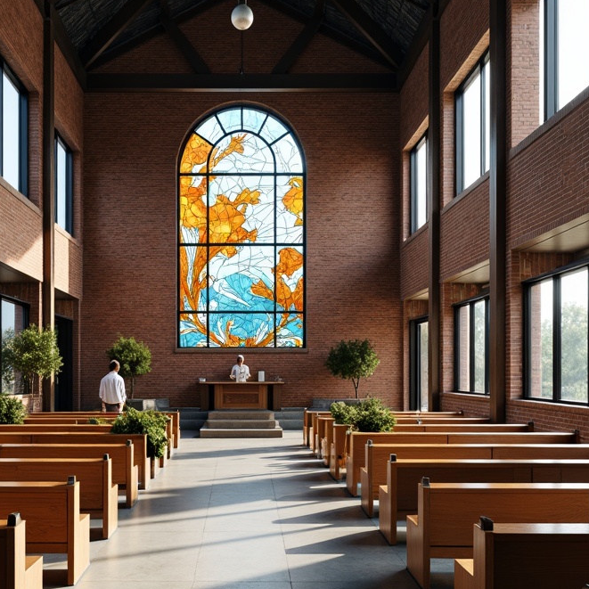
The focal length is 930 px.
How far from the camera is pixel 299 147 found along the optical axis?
2042 cm

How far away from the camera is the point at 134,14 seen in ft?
56.5

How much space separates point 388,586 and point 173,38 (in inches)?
624

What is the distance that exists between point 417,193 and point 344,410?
8.74 m

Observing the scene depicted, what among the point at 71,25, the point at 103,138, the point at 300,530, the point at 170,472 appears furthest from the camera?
the point at 103,138

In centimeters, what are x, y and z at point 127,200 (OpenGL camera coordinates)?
(-362, 205, -2001)

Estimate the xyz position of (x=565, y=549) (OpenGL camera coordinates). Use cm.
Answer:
(115, -109, -408)

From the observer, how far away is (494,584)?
4.14 meters

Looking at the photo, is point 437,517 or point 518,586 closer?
point 518,586

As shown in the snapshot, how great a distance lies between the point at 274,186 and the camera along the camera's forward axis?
20.4m

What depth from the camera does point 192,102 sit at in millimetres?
20096

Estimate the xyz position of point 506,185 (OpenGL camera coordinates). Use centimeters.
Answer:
(261, 134, -1160)

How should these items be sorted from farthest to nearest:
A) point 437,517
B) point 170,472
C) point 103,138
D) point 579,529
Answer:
point 103,138, point 170,472, point 437,517, point 579,529

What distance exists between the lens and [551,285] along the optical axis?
442 inches

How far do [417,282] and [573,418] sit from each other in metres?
8.61

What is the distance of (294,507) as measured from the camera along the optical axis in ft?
28.0

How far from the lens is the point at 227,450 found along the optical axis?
569 inches

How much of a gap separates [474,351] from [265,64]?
8.84 metres

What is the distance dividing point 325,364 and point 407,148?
190 inches

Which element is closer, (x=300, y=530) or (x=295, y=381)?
(x=300, y=530)

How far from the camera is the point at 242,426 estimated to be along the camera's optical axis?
59.4ft

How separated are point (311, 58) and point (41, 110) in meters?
7.00

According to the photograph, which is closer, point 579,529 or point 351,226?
point 579,529
